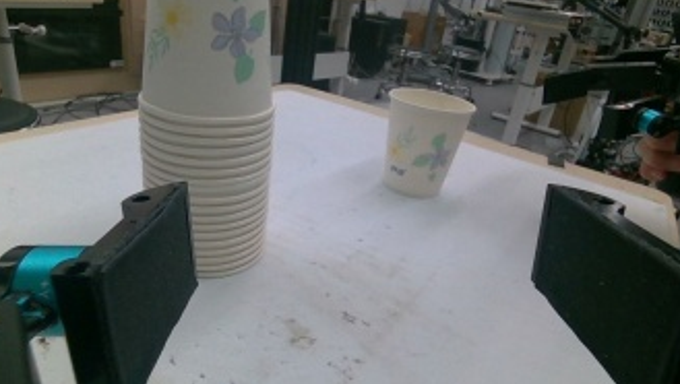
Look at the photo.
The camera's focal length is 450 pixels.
what depth is point (96, 147) at
Options: 68.2 cm | 22.7 cm | 39.4 cm | 13.1 cm
39.4 cm
How far away does point (350, 75) sit from the point where this was shot?
Options: 375.5 cm | 193.2 cm
375.5 cm
What depth would a depth sensor at the camera report for point (478, 368)?
Options: 34.7 cm | 22.3 cm
22.3 cm
How much greater is the camera distance to point (647, 69) than to point (311, 304)?
Options: 10.5 cm | 1.3 cm | 5.2 cm | 2.6 cm
10.5 cm
Is the separation between point (362, 190) and the camera under 20 cm?
Options: No | Yes
No
how far away is point (263, 310) from the camera in this shot
Options: 23.7 cm | 12.6 cm
23.7 cm
How long would a straight line from point (311, 304) to point (263, 310) be?
Options: 5.4 cm | 2.7 cm | 10.8 cm
2.7 cm
